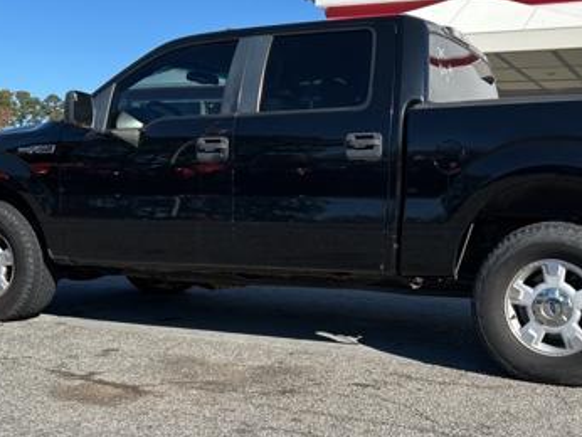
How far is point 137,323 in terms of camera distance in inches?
253

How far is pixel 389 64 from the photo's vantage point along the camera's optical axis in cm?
497

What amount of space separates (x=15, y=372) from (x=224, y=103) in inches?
82.4

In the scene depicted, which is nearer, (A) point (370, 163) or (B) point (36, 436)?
(B) point (36, 436)

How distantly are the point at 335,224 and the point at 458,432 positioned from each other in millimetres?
1723

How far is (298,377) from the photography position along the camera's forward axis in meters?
4.69

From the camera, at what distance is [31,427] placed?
3.83 metres

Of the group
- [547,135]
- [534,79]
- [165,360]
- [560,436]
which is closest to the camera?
[560,436]

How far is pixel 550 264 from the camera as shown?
4.40 m

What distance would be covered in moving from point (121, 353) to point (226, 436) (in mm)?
1852

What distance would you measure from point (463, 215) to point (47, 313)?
148 inches

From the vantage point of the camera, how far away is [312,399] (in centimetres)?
423

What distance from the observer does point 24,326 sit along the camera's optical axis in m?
6.21

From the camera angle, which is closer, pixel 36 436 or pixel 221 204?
pixel 36 436

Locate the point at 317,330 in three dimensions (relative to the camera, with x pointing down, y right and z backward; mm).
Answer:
(839, 199, -6108)

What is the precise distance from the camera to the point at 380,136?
15.9 feet

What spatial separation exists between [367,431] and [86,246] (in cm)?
300

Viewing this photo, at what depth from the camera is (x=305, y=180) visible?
16.7 ft

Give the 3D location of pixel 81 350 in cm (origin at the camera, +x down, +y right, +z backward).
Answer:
(86, -134, -543)

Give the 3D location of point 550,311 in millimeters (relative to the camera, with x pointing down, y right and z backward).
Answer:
(518, 1439, -4386)

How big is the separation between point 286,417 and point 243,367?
1.05 metres

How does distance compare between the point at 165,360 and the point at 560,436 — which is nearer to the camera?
the point at 560,436

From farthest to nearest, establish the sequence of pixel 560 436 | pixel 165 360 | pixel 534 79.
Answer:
pixel 534 79, pixel 165 360, pixel 560 436
